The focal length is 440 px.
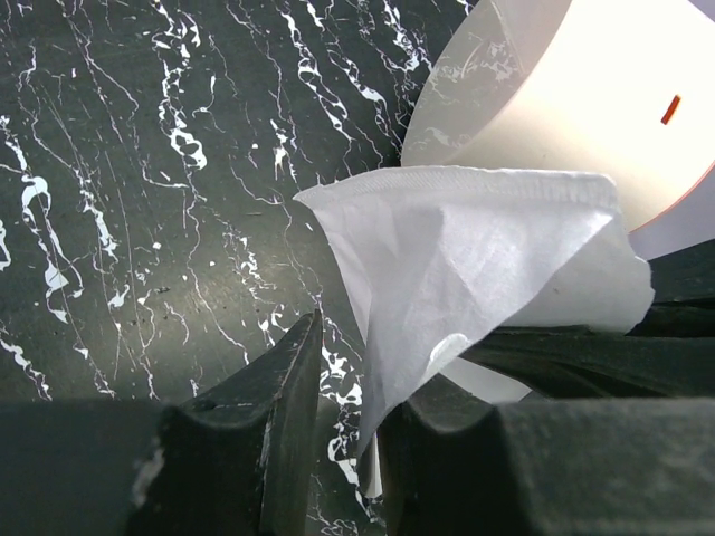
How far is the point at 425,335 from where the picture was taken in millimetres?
93

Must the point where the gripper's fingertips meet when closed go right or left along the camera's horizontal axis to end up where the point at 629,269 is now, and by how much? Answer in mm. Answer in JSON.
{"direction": "right", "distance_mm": 69}

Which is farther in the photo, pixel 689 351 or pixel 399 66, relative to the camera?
pixel 399 66

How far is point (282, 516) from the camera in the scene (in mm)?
76

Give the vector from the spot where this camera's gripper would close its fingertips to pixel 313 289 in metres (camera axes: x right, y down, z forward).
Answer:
(-0.034, 0.000, 0.283)

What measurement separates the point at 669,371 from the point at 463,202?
0.201 feet

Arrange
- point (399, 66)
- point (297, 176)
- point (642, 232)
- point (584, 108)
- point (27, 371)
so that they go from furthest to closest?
1. point (642, 232)
2. point (399, 66)
3. point (297, 176)
4. point (27, 371)
5. point (584, 108)

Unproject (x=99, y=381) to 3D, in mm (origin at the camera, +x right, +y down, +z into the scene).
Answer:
(-198, 88, 345)

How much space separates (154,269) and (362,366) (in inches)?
8.46

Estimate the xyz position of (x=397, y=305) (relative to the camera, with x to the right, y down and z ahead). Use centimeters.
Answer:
(1.1, 0.8, 10.1)

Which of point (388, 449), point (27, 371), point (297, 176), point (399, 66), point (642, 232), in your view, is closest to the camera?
point (388, 449)

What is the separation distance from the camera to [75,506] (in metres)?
0.029

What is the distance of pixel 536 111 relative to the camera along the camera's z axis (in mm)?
302

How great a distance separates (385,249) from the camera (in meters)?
0.110

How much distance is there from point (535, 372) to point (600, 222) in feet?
0.174

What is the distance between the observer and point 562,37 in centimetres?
28.2

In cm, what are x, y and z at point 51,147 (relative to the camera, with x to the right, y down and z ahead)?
(-24.7, -10.2, 35.9)

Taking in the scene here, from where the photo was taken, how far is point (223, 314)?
1.292ft

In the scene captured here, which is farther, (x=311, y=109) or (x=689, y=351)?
(x=311, y=109)

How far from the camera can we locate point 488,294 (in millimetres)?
91

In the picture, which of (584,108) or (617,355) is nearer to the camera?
(617,355)

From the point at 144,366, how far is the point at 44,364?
0.071 m

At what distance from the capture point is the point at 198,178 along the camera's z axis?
40.5cm

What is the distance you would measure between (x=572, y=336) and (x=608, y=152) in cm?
26.3

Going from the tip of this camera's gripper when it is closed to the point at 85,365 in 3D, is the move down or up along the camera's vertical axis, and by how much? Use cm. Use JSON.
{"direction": "down", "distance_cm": 5.6}

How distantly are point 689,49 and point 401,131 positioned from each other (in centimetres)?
27.0

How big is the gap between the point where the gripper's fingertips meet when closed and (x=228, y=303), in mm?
270
